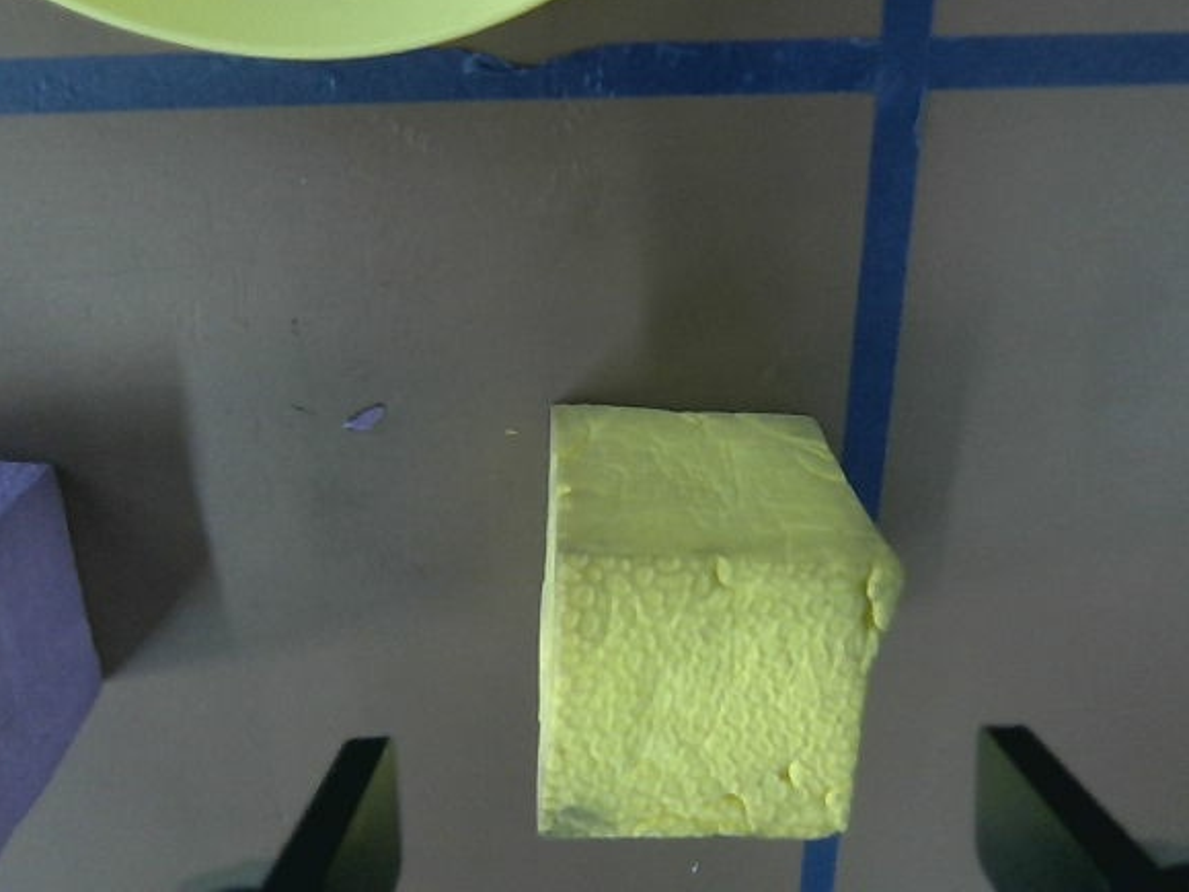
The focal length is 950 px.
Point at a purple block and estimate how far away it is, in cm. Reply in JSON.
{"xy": [7, 664], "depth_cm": 18.5}
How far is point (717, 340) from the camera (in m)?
0.203
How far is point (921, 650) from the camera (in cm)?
23.9
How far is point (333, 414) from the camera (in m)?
0.204
